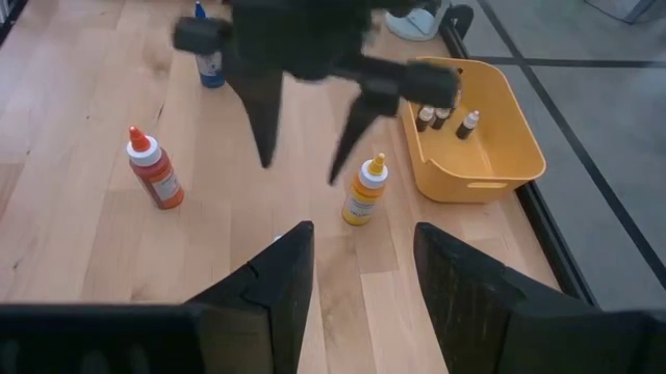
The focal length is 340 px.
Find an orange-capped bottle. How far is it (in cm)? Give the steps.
Position in the image: (149, 159)
Opposite edges: (137, 177), (167, 157)
Size in pixels = √((167 - 137)² + (177 - 157)²) = 36 px
Real size ≈ 3.5 cm
Distance = focal length · real size / size in pixels = 340 · 3.5 / 36 = 33.1 cm
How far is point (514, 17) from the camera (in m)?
2.436
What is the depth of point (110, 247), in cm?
35.2
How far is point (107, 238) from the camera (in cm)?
35.7
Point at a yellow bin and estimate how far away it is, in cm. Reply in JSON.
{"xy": [491, 164], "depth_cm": 47.8}
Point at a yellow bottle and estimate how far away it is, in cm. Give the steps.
Position in the image: (366, 190)
Opposite edges: (353, 182), (380, 195)
Size in pixels = √((380 - 353)² + (195 - 182)²) = 30 px
Real size ≈ 3.1 cm
Distance = focal length · real size / size in pixels = 340 · 3.1 / 30 = 35.1 cm
